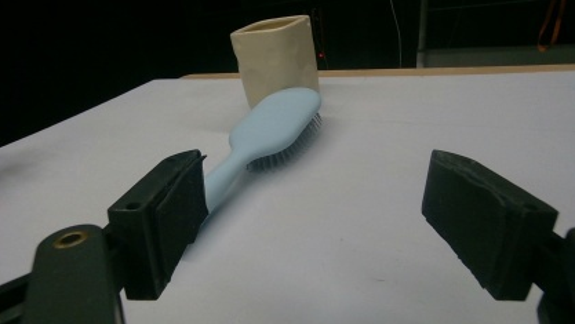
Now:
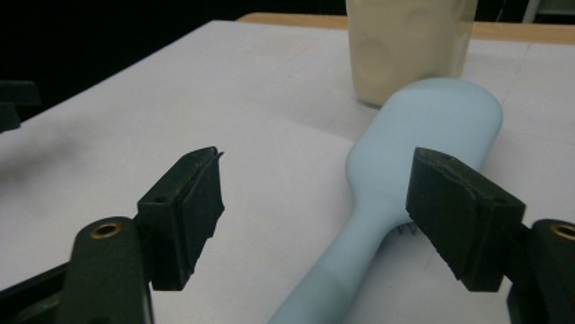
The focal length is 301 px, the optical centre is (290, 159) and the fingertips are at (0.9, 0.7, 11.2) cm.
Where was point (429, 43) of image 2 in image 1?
[281, 67]
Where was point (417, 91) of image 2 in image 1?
[275, 95]
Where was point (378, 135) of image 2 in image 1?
[249, 119]
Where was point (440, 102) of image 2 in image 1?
[285, 97]
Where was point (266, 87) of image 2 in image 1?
[192, 115]
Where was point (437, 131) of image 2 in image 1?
[280, 111]
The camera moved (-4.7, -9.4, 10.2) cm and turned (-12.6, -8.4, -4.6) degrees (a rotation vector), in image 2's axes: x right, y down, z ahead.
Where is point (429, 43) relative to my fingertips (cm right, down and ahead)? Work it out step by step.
In image 1: (281, 67)
Lens distortion: small
Corrected for the turn = (281, 67) rotated by (12.6, 8.4, 4.6) degrees = (338, -12)
Disparity in x = 338 - 429 = -91 px
Pixels from centre = 338 - 290 = 48 px
Depth = (focal length · move right - pixels from centre · move ahead) / disparity = (301 · (-4.7) - 48 · 10.2) / (-91) = (-1414.7 - 489.6) / (-91) = -1904.3 / (-91) = 20.9 cm
Right of the camera ≈ 9.8 cm
Down from the camera ≈ -8.2 cm
From the fingertips = (right, down, depth) - fingertips = (9.8, -8.2, 20.9) - (0.9, 0.7, 11.2) = (8.9, -8.9, 9.7) cm
If I closed now, would that point be between the fingertips? no
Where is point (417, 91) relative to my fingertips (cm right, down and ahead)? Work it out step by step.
In image 1: (275, 95)
Lens distortion: small
Corrected for the turn = (275, 95) rotated by (12.6, 8.4, 4.6) degrees = (328, 21)
Disparity in x = 328 - 417 = -89 px
Pixels from centre = 328 - 290 = 38 px
Depth = (focal length · move right - pixels from centre · move ahead) / disparity = (301 · (-4.7) - 38 · 10.2) / (-89) = (-1414.7 - 387.6) / (-89) = -1802.3 / (-89) = 20.3 cm
Right of the camera = (x - centre x) · depth / focal length = (417 - 290) · 20.3 / 301 = 8.6 cm
Down from the camera = (y - centre y) · depth / focal length = (91 - 159) · 20.3 / 301 = -4.6 cm
From the fingertips = (right, down, depth) - fingertips = (8.6, -4.6, 20.3) - (0.9, 0.7, 11.2) = (7.7, -5.3, 9.1) cm
If I closed now, would that point be between the fingertips? no
